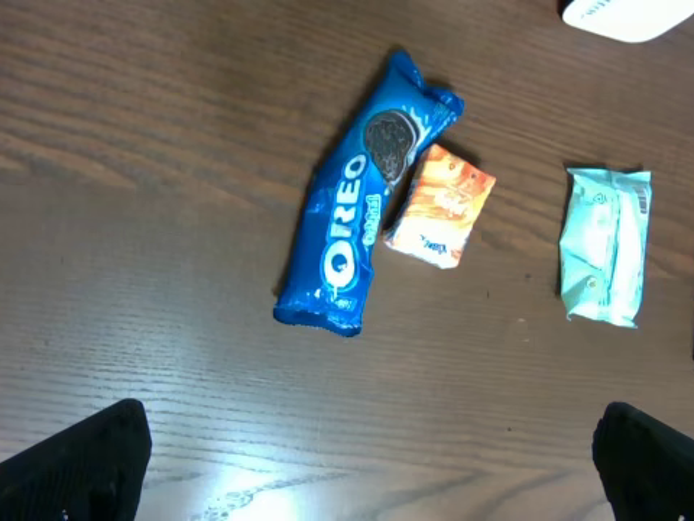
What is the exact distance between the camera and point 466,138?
346 millimetres

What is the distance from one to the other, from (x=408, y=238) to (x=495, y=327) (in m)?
0.115

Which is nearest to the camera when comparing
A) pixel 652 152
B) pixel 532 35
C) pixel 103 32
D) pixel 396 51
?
pixel 103 32

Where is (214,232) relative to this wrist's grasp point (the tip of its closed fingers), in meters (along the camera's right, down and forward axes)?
(-0.090, -0.052, 0.216)

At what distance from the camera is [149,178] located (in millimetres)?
299

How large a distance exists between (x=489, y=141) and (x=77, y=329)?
31.0cm

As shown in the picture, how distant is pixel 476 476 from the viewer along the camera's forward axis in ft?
1.222

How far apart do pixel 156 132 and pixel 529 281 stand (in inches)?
11.45

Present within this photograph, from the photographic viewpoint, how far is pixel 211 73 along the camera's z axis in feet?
0.991

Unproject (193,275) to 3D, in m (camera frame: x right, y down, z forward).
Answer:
(-0.100, 0.010, 0.310)

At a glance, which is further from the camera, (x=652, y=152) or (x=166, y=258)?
(x=652, y=152)

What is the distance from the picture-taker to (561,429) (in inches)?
15.31

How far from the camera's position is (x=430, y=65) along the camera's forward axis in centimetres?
33.5

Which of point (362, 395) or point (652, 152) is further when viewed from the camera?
point (652, 152)

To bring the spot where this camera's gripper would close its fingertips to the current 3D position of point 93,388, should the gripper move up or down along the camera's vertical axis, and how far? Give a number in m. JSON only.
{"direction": "down", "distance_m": 0.047}

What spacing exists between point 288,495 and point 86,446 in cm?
29.5

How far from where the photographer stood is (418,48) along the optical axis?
33.2 centimetres

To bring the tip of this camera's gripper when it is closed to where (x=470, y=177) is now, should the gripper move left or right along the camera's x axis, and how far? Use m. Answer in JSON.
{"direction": "right", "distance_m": 0.081}

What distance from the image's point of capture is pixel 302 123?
0.318 metres

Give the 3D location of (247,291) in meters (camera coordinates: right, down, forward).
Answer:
(-0.066, 0.021, 0.319)

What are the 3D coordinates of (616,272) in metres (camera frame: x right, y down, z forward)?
(0.210, 0.010, 0.353)

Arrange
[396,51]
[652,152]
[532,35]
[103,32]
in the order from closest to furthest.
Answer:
[103,32]
[396,51]
[532,35]
[652,152]

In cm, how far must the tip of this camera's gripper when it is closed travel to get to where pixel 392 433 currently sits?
27.7

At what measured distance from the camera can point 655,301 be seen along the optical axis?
1.315 ft

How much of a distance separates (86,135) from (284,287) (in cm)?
15.2

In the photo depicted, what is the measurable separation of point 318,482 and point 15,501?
0.309 metres

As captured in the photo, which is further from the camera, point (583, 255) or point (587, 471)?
point (587, 471)
